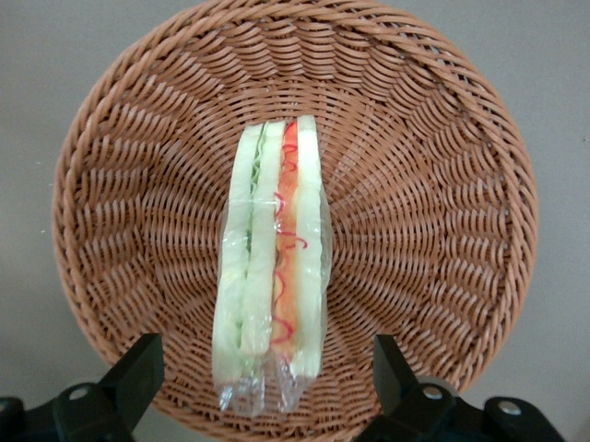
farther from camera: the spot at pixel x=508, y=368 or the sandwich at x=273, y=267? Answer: spot at pixel x=508, y=368
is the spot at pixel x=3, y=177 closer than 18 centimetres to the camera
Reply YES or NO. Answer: NO.
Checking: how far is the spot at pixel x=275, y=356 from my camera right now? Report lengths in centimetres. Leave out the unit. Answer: 15.2
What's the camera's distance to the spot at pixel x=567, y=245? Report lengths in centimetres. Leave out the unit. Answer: 26.7
